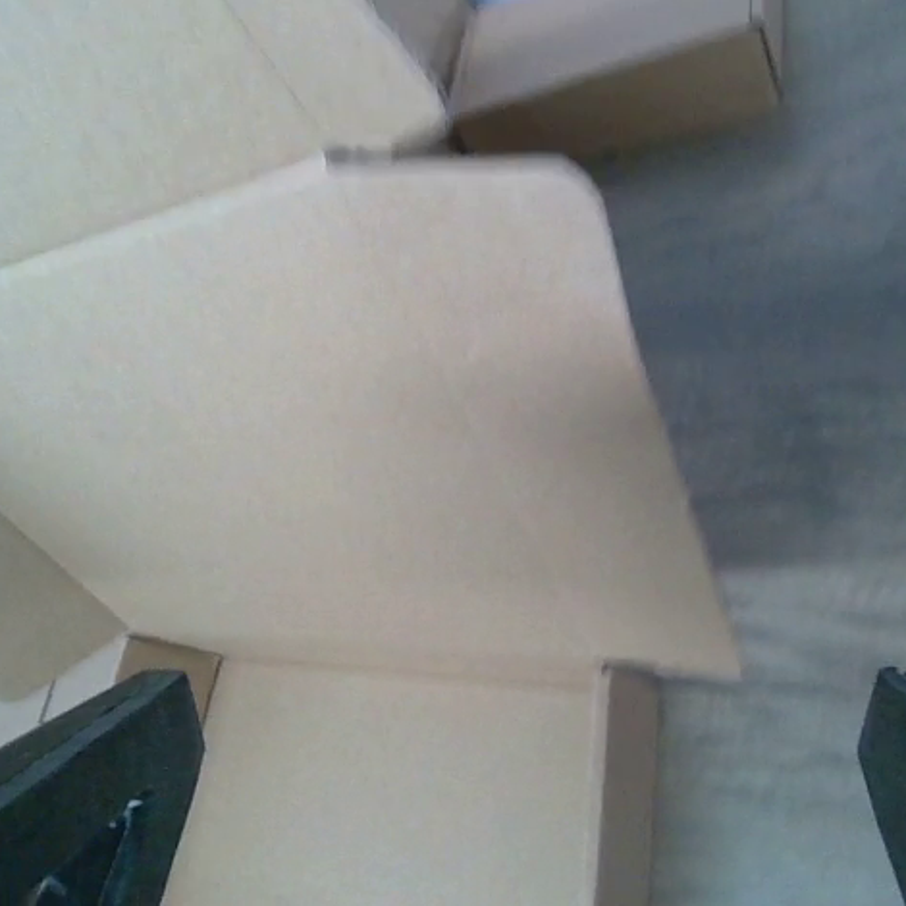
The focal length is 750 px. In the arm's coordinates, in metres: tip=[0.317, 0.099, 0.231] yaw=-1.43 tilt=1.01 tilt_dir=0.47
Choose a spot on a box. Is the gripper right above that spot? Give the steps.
Box: at (575, 68)
Where the gripper would land: (809, 798)
Offset right in the picture ~ -0.052 m
Offset up in the picture ~ 0.354 m
Picture right, in the arm's axes = (cos(yaw), sin(yaw)) = (cos(-1.43), sin(-1.43)) = (0.140, -0.990)
Picture up, in the arm's axes = (-sin(yaw), cos(yaw)) = (0.990, 0.140)
Move = offset right * picture right + offset up * picture up = -0.052 * (0.140, -0.990) + 0.354 * (0.990, 0.140) = (0.343, 0.101) m
New position = tip + move = (0.317, 0.099) + (0.343, 0.101) = (0.660, 0.200) m
Length of the move = sqrt(0.343**2 + 0.101**2) = 0.358 m
Lined up (within 0.02 m)? 0.358 >= 0.02, so no
